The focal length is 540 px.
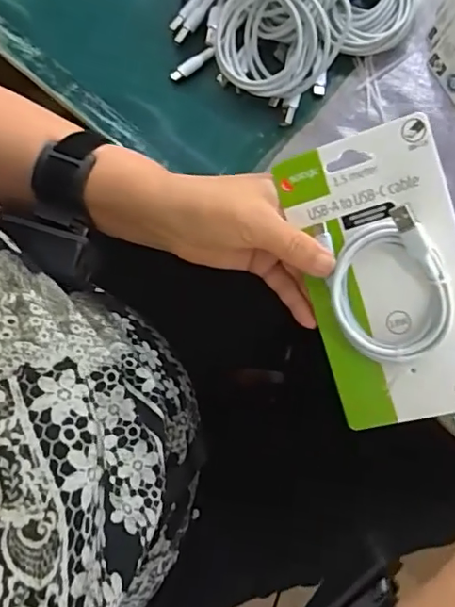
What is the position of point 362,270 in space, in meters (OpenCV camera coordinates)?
(0.086, -0.022, 0.330)

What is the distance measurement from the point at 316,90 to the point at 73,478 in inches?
12.92

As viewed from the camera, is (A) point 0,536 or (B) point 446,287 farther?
(B) point 446,287

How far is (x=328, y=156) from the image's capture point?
1.068 ft

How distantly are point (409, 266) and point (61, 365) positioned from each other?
0.201 metres

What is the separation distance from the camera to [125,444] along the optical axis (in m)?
0.338

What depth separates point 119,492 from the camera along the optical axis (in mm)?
317

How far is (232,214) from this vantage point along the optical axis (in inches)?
12.93

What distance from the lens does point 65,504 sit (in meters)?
0.245

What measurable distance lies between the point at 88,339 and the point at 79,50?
28.6 centimetres

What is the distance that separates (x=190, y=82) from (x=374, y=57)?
6.00 inches

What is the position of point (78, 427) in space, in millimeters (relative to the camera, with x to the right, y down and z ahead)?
(-67, 57, 272)

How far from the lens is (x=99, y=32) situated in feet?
1.568

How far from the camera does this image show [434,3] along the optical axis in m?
0.415

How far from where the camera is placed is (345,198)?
1.072 ft

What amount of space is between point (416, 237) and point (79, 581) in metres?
0.233

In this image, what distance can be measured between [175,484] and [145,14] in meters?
0.385

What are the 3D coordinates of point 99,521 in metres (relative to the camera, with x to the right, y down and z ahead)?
(-0.057, 0.100, 0.269)

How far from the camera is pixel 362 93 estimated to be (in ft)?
1.380
